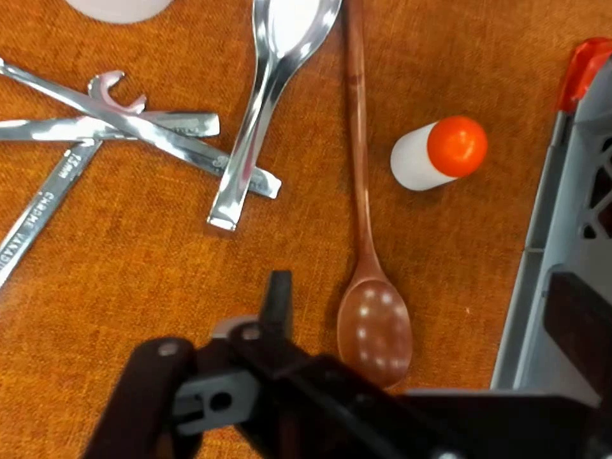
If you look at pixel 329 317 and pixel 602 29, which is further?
pixel 602 29

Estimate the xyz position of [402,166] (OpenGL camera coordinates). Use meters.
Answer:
(0.053, 0.035, -0.252)

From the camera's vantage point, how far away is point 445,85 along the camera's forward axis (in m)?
0.279

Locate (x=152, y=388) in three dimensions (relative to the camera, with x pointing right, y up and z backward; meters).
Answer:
(-0.030, -0.032, -0.096)

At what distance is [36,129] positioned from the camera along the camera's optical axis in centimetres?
23.9

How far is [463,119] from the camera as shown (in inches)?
8.39

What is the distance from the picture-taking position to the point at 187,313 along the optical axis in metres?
0.252

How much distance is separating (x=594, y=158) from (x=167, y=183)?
0.791 feet

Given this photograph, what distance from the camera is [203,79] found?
0.258 metres

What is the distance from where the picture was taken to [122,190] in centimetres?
25.0

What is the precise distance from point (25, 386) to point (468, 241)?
24.9cm

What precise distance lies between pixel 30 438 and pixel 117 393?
185 millimetres

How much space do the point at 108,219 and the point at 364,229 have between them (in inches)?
5.35

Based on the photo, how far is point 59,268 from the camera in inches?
9.57

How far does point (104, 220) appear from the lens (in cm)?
24.8

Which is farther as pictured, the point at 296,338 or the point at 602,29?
the point at 602,29

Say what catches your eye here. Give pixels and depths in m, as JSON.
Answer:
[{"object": "brown spoon", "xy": [373, 335], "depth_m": 0.247}, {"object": "small white container", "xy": [431, 159], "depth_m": 0.219}, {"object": "flat metal handle", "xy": [55, 129], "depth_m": 0.241}, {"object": "wrench", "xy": [19, 243], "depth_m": 0.238}, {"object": "orange couch seat", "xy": [143, 275], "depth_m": 0.249}]

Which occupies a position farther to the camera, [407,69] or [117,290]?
[407,69]
